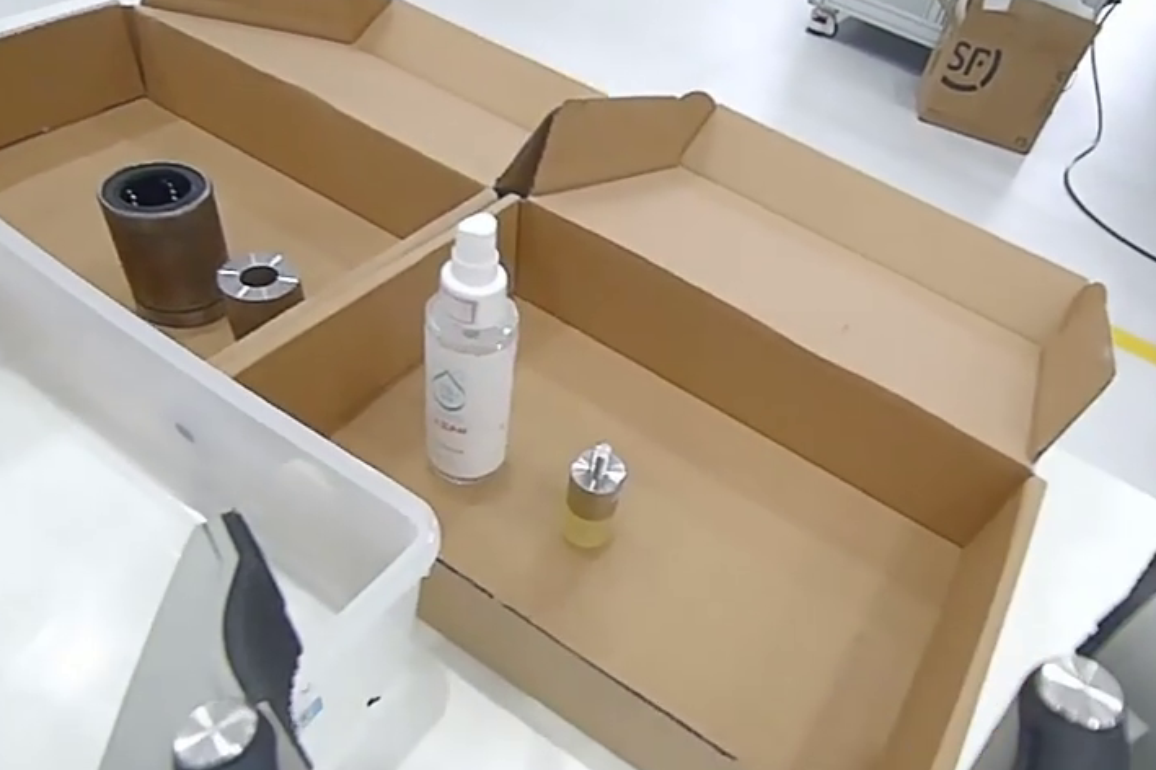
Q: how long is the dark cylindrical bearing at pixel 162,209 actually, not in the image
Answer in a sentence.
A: Judging from the image, the dark cylindrical bearing at pixel 162,209 is about 0.3 ft long.
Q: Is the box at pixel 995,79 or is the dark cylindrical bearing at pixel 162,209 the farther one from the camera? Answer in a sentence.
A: Between the box at pixel 995,79 and the dark cylindrical bearing at pixel 162,209, the more distant from the lens is the box.
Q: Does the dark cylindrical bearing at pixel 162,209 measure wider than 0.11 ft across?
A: yep
